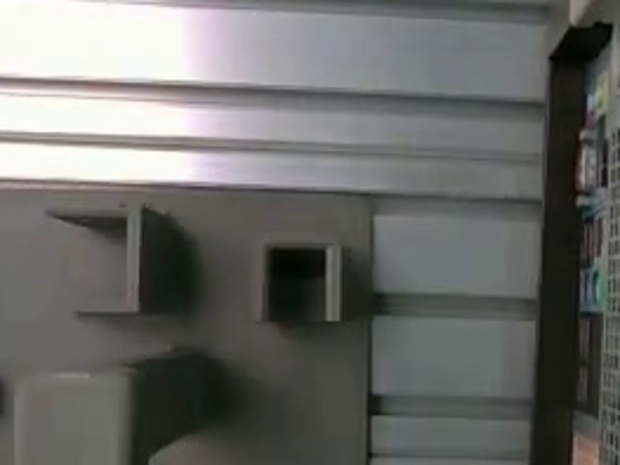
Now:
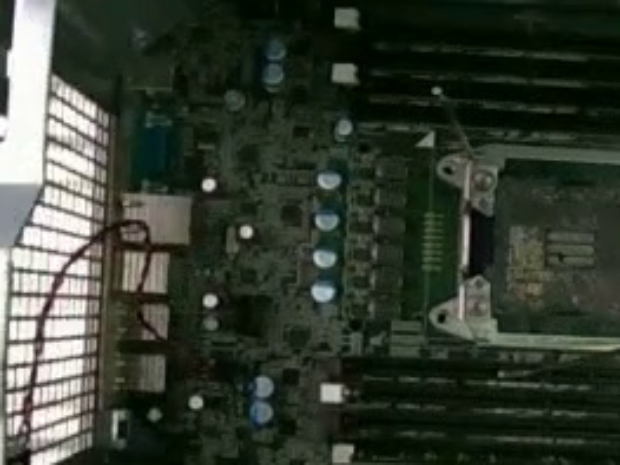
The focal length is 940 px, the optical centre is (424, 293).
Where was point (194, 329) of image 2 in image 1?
out of view
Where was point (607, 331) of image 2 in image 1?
out of view
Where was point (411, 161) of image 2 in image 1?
out of view
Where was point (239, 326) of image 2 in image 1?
out of view
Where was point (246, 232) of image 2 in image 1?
out of view
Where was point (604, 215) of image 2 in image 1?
out of view
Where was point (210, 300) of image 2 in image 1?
out of view
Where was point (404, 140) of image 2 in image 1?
out of view
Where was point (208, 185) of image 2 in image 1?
out of view
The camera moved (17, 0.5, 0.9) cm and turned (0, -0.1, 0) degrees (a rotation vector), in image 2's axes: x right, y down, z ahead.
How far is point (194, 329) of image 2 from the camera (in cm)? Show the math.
Same point in image 1: out of view, so can't triangulate
Depth by eye ≈ 34.4 cm
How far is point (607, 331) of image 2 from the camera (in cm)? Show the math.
Same point in image 1: out of view, so can't triangulate
Depth by eye ≈ 35.3 cm
